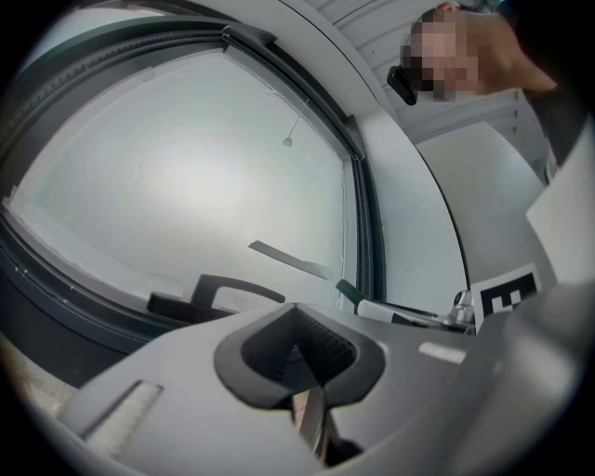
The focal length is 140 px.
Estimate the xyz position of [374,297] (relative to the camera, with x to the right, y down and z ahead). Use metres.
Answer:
(0.218, 0.168, 0.362)

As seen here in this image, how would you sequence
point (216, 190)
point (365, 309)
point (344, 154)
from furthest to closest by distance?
1. point (344, 154)
2. point (216, 190)
3. point (365, 309)

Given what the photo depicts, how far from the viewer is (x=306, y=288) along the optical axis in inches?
11.85

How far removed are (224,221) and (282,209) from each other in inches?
5.04

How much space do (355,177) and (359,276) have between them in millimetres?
418

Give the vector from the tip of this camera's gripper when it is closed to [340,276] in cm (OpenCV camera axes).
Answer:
(12.0, 6.2, 30.2)

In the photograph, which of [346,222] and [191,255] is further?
[346,222]

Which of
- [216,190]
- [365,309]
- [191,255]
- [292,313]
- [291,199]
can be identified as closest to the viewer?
[292,313]

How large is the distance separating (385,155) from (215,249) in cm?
79.8

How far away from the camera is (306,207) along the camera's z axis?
0.359 metres

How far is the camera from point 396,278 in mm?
377

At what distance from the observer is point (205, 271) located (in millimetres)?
171

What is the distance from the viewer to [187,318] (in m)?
0.117

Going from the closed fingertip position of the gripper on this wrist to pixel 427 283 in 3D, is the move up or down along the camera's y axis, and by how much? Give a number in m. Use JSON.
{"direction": "down", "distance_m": 0.071}

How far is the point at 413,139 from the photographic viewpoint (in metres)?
1.129

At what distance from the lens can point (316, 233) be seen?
1.205 feet

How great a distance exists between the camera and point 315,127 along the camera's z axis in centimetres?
50.8

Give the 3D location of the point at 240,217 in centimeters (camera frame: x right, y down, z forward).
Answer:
(-9.9, -3.7, 22.6)

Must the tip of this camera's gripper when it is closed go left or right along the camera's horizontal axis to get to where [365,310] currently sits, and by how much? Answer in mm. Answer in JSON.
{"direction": "right", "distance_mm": 68}

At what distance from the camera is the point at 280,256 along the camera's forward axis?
267mm

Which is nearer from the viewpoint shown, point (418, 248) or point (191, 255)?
point (191, 255)

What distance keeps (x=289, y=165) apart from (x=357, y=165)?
39.0 centimetres

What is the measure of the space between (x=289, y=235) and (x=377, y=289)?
11.94 inches

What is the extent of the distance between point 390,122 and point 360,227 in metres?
0.764

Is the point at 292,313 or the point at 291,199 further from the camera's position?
the point at 291,199

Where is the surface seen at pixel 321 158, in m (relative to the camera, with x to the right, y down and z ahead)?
(0.085, -0.306, 0.488)

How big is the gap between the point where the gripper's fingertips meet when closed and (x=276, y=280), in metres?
0.151
